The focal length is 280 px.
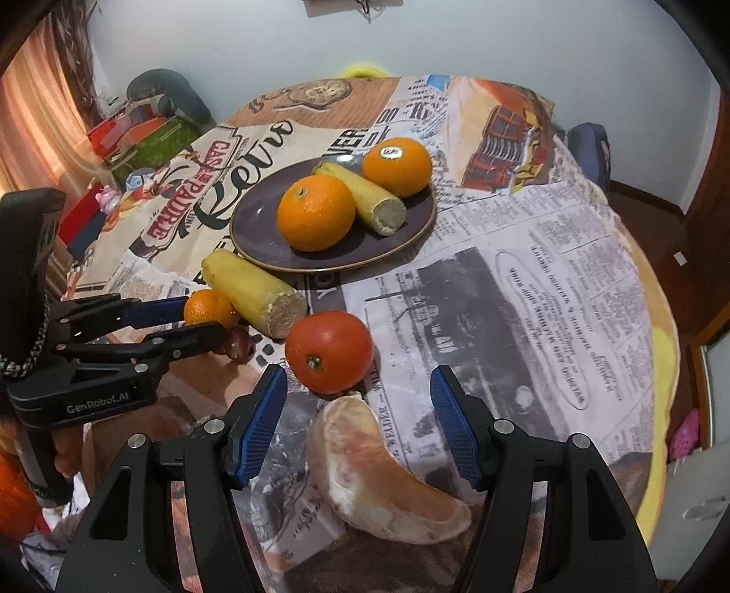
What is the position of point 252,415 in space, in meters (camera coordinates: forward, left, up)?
(0.078, 0.032, -0.035)

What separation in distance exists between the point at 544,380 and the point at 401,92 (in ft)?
1.745

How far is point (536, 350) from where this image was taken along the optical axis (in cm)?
15.5

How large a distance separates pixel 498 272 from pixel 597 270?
0.103m

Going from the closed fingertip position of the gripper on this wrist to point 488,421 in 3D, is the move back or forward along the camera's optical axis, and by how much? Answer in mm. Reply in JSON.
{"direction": "back", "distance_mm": 53}

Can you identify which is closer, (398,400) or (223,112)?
(398,400)

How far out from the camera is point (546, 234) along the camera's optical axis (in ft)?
0.666

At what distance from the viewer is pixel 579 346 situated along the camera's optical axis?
0.149 metres

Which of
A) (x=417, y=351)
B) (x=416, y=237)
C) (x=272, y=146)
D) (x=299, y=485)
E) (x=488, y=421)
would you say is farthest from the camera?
(x=272, y=146)

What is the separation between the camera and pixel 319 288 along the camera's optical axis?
0.686 feet

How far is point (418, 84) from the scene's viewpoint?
0.424 metres

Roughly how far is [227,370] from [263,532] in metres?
0.112

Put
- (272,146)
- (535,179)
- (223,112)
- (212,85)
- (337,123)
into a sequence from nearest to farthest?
(535,179)
(272,146)
(337,123)
(212,85)
(223,112)

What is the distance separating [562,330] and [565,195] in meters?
0.173

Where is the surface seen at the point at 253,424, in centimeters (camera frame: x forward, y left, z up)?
(7.5, 3.1, -3.7)

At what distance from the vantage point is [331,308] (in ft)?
0.646

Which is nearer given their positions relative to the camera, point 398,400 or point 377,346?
point 398,400

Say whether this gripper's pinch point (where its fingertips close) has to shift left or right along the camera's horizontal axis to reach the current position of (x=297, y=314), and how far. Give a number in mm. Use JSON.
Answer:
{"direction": "left", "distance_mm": 41}

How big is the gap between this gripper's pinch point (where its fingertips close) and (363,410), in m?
0.033

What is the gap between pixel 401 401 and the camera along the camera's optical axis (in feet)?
0.519

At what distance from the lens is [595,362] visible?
0.139 m

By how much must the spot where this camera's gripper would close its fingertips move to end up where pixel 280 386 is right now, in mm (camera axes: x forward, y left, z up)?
(-28, 30, 5)

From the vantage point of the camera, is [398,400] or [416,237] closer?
[398,400]

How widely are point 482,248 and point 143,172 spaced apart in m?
0.851

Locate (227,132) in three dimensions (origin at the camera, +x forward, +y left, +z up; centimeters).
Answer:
(43.7, 25.3, 33.4)

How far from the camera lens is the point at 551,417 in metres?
0.128

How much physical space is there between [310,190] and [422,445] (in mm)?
187
